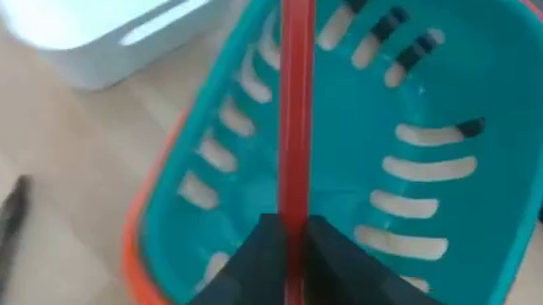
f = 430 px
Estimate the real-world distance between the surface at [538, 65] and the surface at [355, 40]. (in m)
0.113 m
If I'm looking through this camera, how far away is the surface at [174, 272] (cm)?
16.3 cm
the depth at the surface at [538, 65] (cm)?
22.5 cm
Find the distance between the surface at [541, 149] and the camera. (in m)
0.209 m
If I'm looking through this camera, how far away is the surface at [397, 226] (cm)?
28.1 cm
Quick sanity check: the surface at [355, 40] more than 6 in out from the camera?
yep
